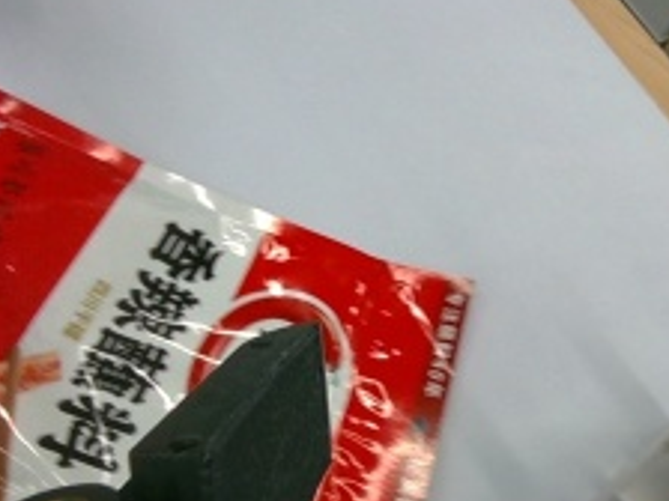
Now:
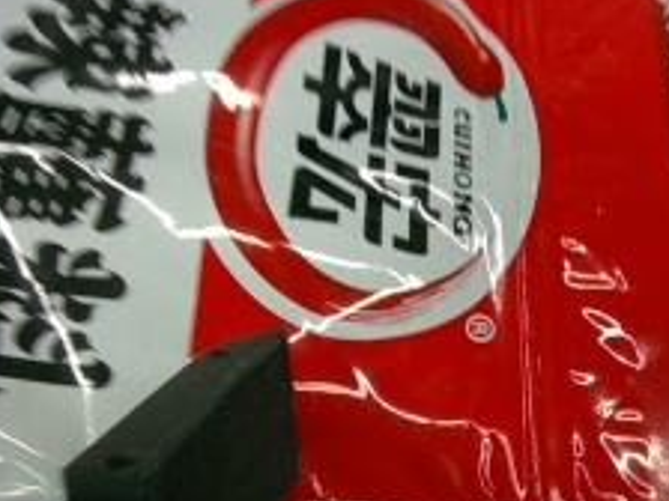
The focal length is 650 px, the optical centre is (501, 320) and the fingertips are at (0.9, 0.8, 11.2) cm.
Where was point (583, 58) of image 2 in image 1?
[385, 361]
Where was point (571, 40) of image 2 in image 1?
[382, 350]
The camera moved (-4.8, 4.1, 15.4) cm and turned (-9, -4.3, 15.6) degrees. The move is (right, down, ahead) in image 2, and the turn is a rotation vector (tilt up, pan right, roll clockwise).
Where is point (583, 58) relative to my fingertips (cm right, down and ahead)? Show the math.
Match in image 1: (385, 361)
Lens distortion: small
With the camera's turn undone = (385, 361) rotated by (9, 4.3, -15.6) degrees = (436, 283)
Parallax in y = 283 − 58 = 225 px
Pixels from centre = 283 − 320 = -37 px
Depth = (focal length × move down − pixels from centre × move ahead) / parallax = (650 × 4.1 − (-37) × 15.4) / 225 = (2665 − (-569.8)) / 225 = 3234.8 / 225 = 14.4 cm
Right of the camera = (x − centre x) × depth / focal length = (583 − 501) × 14.4 / 650 = 1.8 cm
Down from the camera = (y − centre y) × depth / focal length = (58 − 320) × 14.4 / 650 = -5.8 cm
Offset = (right, down, depth) − fingertips = (1.8, -5.8, 14.4) − (0.9, 0.8, 11.2) = (0.9, -6.6, 3.2) cm
Is that point where the fingertips would close? no
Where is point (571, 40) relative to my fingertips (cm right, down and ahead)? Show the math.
Match in image 1: (382, 350)
Lens distortion: small
With the camera's turn undone = (382, 350) rotated by (9, 4.3, -15.6) degrees = (430, 273)
Parallax in y = 273 − 40 = 233 px
Pixels from centre = 273 − 320 = -47 px
Depth = (focal length × move down − pixels from centre × move ahead) / parallax = (650 × 4.1 − (-47) × 15.4) / 233 = (2665 − (-723.8)) / 233 = 3388.8 / 233 = 14.5 cm
Right of the camera = (x − centre x) × depth / focal length = (571 − 501) × 14.5 / 650 = 1.6 cm
Down from the camera = (y − centre y) × depth / focal length = (40 − 320) × 14.5 / 650 = -6.2 cm
Offset = (right, down, depth) − fingertips = (1.6, -6.2, 14.5) − (0.9, 0.8, 11.2) = (0.7, -7.0, 3.3) cm
Is that point where the fingertips would close? no
